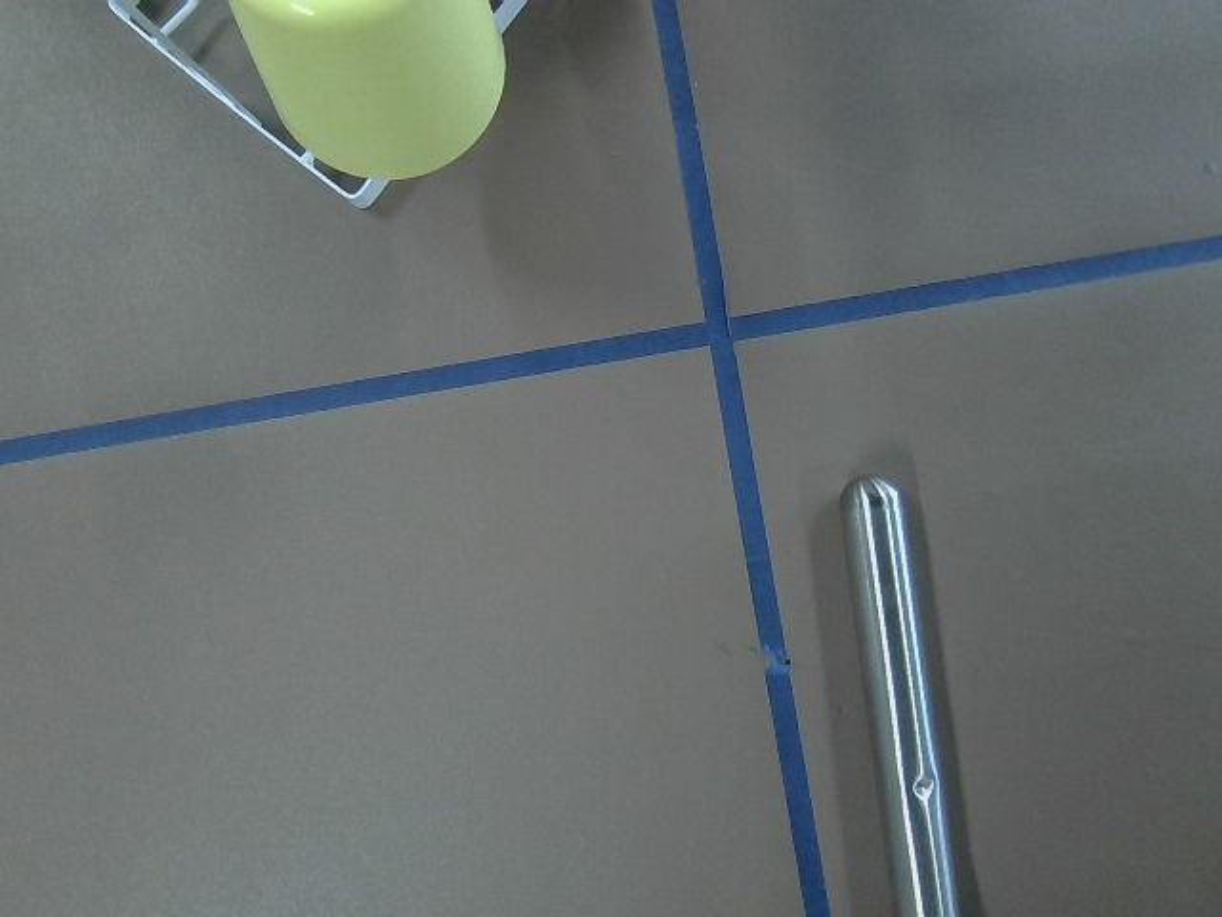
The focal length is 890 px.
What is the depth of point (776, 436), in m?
0.361
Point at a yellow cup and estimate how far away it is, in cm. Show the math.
Location: (388, 86)
Edge pixels: (268, 88), (501, 88)
Span in the image = 501 - 268 = 233 px
True span ≈ 7.0 cm
Depth = focal length * true span / span in the image = 890 * 7.0 / 233 = 26.7 cm
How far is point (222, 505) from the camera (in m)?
0.367
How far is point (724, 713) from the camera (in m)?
0.360
